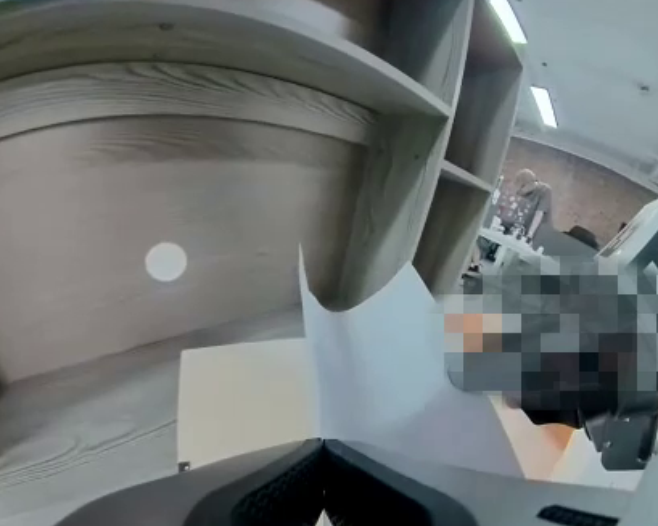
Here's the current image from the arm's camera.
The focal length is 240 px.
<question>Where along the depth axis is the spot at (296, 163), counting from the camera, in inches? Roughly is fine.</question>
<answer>Approximately 13 inches.</answer>
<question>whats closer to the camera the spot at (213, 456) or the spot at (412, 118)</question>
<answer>The spot at (213, 456).</answer>
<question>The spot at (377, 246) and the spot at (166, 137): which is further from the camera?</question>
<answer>The spot at (377, 246).</answer>
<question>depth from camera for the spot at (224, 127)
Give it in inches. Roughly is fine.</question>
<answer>Approximately 10 inches.</answer>
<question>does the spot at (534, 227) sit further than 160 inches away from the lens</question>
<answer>No.</answer>
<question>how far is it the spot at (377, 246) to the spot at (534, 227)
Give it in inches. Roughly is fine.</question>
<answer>Approximately 101 inches.</answer>
